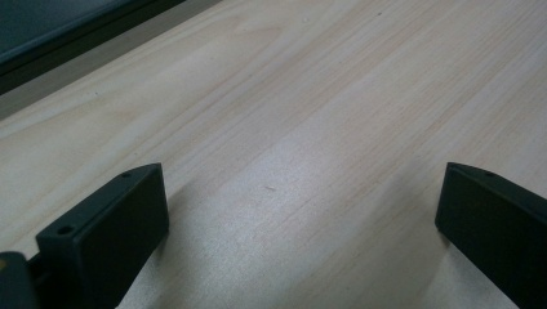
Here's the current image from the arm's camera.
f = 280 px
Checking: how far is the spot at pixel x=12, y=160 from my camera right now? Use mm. 143
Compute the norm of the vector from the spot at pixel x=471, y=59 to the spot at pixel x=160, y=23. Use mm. 206
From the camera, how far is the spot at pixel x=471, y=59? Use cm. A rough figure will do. 18
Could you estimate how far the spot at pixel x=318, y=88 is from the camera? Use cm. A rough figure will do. 16
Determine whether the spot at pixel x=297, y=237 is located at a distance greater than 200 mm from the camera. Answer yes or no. no
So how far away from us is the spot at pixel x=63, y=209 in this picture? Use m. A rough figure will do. 0.13
